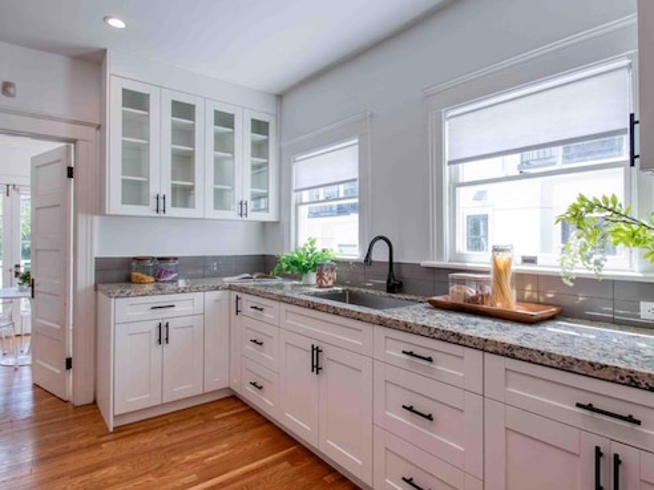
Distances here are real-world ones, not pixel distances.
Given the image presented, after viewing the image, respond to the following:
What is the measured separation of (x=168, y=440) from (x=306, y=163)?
7.60ft

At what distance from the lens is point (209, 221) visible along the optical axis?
383 centimetres

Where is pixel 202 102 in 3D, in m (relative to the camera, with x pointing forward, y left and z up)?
(3.46, 1.04, 1.20)

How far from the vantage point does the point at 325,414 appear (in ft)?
7.10

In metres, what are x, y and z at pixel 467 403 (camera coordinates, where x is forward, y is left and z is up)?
(1.43, -0.51, -0.58)

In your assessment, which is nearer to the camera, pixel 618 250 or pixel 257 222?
pixel 618 250

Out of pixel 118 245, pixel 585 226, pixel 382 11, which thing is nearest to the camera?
pixel 585 226

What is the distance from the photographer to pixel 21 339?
491cm

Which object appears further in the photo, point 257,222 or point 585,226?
point 257,222

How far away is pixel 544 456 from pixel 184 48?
324 cm

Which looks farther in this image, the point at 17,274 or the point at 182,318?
the point at 17,274

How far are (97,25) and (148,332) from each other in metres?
2.06

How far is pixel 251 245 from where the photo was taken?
162 inches

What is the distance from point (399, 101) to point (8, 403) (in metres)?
3.65

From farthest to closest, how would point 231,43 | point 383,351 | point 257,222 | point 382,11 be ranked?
1. point 257,222
2. point 231,43
3. point 382,11
4. point 383,351

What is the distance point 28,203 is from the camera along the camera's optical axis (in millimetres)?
5654

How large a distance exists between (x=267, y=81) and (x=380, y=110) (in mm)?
1288

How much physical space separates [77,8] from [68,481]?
268 centimetres

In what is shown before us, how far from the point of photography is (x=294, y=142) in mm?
3656

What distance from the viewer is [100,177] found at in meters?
3.27

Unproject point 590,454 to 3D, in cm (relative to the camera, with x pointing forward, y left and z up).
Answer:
(110, -76, -61)

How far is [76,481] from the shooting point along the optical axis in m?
2.20

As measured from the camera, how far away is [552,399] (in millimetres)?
1189
